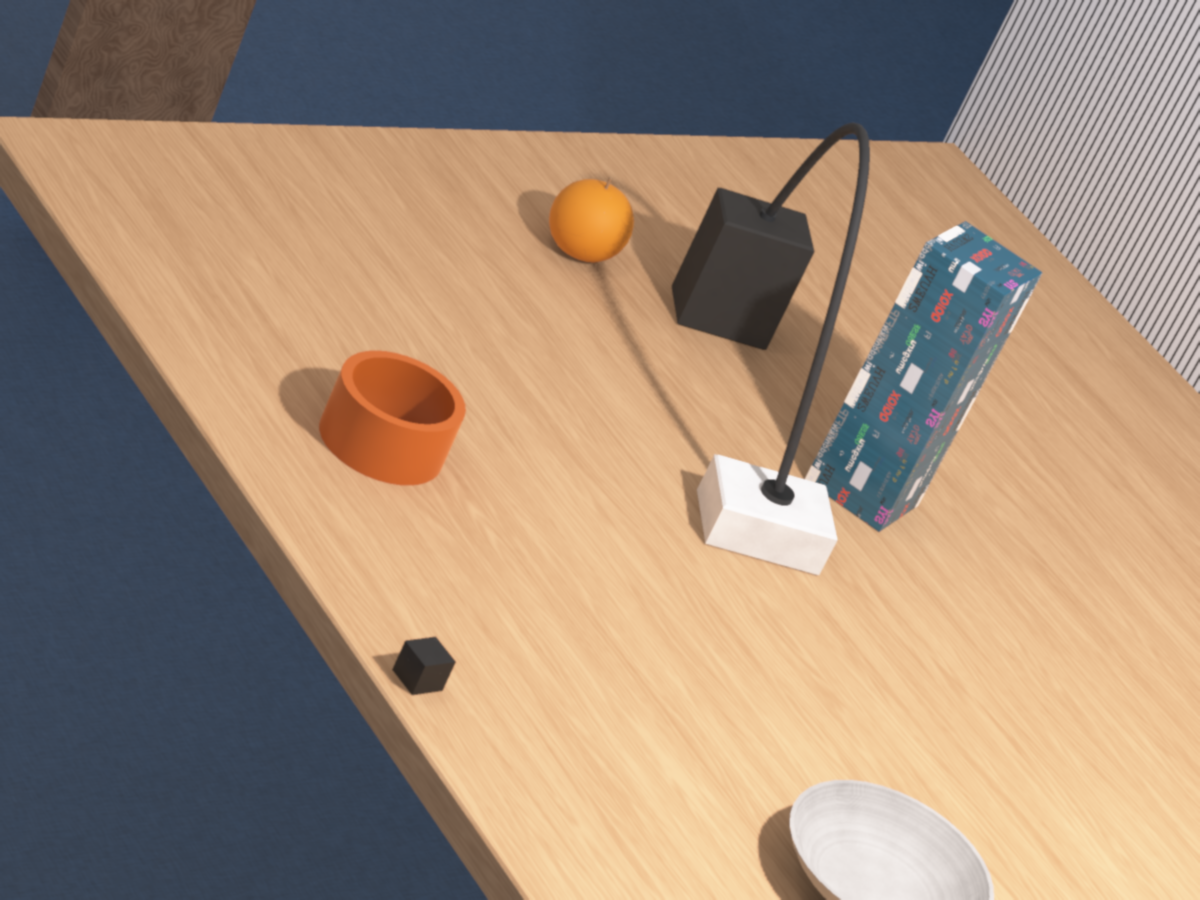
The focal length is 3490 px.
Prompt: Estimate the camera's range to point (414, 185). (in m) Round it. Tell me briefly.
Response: About 2.8m from the camera.

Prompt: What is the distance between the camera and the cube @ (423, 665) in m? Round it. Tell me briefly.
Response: Depth: 2.2m.

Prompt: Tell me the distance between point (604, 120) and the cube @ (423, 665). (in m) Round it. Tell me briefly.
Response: Best guess: 2.8m.

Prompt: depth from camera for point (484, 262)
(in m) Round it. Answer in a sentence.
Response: Its depth is about 2.7m.

